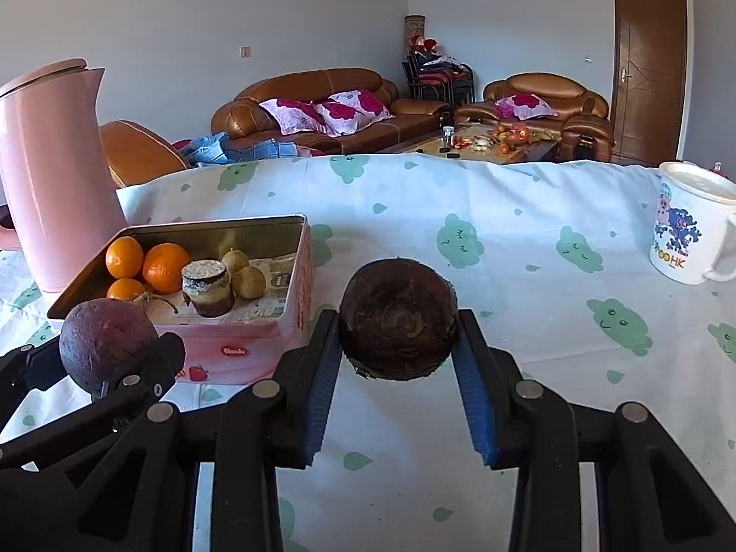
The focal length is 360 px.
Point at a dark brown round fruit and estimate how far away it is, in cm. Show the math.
Pixel: (397, 308)
Opposite edges: (393, 379), (401, 259)
Apparent size = √((401 - 393)² + (379 - 259)²) = 120 px
Physical size ≈ 3.9 cm
Depth = focal length × physical size / apparent size = 360 × 3.9 / 120 = 11.7 cm
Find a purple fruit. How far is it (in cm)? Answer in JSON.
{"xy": [102, 332], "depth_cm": 10.4}
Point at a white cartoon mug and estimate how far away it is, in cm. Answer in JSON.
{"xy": [699, 201], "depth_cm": 23.2}
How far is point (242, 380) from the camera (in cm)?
19.5
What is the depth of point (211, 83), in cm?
235.9
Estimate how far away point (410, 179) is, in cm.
38.1
